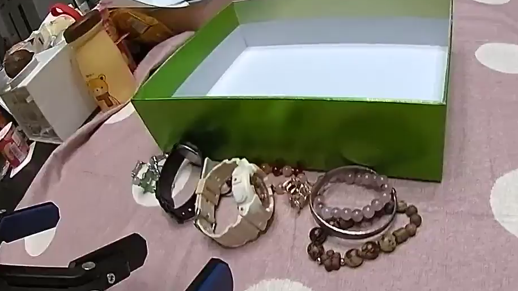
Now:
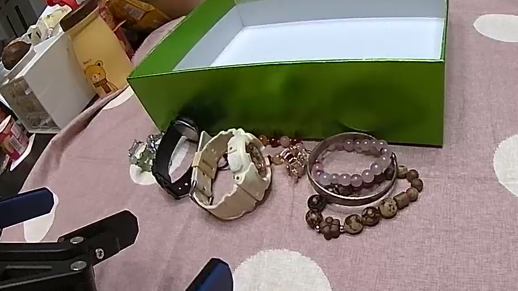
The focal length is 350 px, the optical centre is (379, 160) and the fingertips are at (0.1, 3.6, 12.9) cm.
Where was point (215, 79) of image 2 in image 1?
[218, 104]
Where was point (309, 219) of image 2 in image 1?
[311, 251]
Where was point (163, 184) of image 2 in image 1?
[166, 208]
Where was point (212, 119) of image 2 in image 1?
[215, 144]
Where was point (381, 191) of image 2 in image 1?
[381, 226]
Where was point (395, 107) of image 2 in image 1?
[396, 140]
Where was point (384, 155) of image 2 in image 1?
[384, 191]
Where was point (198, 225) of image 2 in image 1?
[200, 250]
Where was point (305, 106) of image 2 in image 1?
[307, 136]
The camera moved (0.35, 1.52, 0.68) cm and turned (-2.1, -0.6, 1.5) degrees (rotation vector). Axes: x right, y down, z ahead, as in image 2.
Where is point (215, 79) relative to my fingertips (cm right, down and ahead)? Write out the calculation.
Match in image 1: (218, 104)
Lens distortion: too large to triangulate
Depth ~ 23.4 cm
Right of the camera ~ -12.2 cm
Down from the camera ~ -6.0 cm
Offset = (right, down, depth) - fingertips = (-12.2, -6.0, 23.4) - (0.1, 3.6, 12.9) = (-12.3, -9.6, 10.5) cm
If I closed now, would that point be between the fingertips? no
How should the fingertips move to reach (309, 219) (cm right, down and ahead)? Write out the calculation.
Match in image 1: (311, 251)
Lens distortion: too large to triangulate
Depth ~ 21.6 cm
Right of the camera = (x - centre x) * depth / focal length = (309 - 379) * 21.6 / 350 = -4.3 cm
Down from the camera = (y - centre y) * depth / focal length = (219 - 160) * 21.6 / 350 = 3.6 cm
Offset = (right, down, depth) - fingertips = (-4.3, 3.6, 21.6) - (0.1, 3.6, 12.9) = (-4.4, 0.0, 8.7) cm
If I closed now, would that point be between the fingertips? no
